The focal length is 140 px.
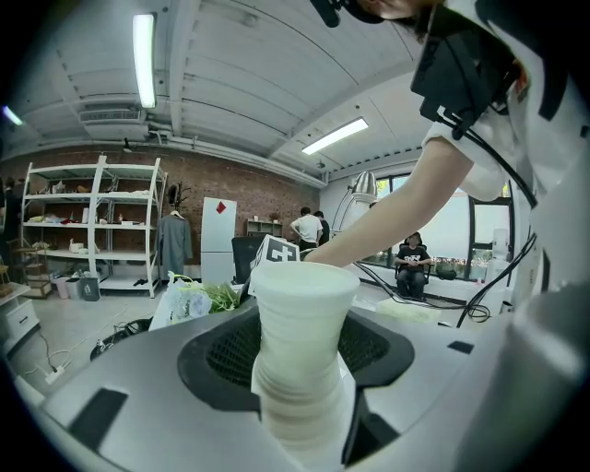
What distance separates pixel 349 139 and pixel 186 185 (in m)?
3.104

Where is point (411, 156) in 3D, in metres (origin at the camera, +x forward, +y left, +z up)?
(2.015, -2.244, 1.595)

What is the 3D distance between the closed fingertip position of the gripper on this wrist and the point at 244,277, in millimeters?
970

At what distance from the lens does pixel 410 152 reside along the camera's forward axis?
2.014 meters

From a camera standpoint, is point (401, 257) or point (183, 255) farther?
point (401, 257)

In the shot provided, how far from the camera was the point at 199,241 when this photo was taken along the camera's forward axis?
90.53 inches

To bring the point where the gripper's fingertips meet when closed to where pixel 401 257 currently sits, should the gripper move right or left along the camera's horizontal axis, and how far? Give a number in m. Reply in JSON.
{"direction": "right", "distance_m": 1.860}

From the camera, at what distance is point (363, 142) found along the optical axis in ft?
7.042

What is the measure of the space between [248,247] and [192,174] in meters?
2.245

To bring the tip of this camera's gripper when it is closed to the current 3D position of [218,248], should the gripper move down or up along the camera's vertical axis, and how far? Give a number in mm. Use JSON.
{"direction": "down", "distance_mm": 110}

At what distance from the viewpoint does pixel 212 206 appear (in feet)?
6.195

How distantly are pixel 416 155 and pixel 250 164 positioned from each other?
10.836 ft

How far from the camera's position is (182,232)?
1.745 m

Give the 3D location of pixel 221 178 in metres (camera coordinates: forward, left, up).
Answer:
(2.451, 1.485, 1.187)

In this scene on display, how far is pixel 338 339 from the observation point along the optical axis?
0.271 ft

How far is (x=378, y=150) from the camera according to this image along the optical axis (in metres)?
2.296

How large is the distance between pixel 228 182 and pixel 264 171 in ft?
2.890

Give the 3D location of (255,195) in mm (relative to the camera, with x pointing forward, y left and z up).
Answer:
(2928, 894, 927)

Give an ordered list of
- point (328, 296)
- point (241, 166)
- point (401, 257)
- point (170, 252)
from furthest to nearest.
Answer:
point (241, 166)
point (401, 257)
point (170, 252)
point (328, 296)

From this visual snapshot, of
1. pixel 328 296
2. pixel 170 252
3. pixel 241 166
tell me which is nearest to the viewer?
pixel 328 296

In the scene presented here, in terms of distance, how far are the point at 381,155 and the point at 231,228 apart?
10.738ft

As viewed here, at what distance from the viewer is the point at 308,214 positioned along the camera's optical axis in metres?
2.918

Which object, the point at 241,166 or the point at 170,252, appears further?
the point at 241,166

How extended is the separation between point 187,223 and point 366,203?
2.395 metres

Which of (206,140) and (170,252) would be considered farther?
(206,140)

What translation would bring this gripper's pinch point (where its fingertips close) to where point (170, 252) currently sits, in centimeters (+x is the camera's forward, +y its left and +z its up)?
(151.1, 185.7, -15.6)

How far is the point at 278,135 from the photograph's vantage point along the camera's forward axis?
2.090 m
